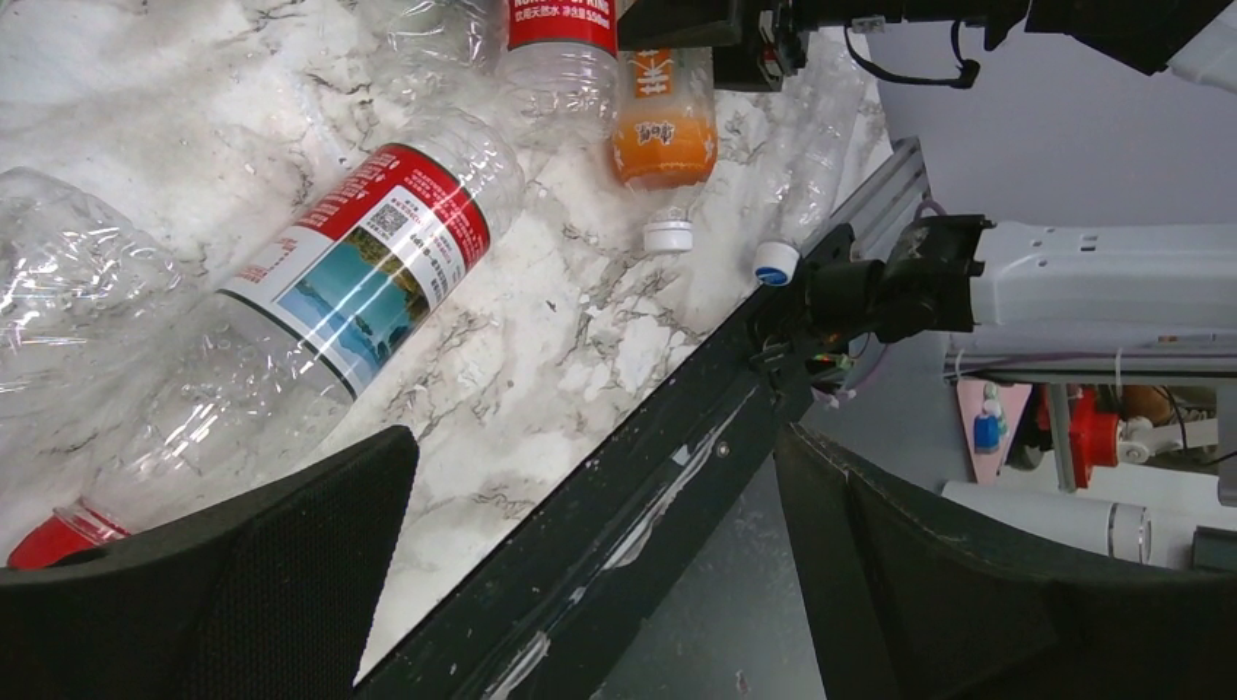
estimated width of the yellow bottle @ <662, 139> (mm): 62
max dimension of the yellow bottle @ <662, 139> (mm): 124
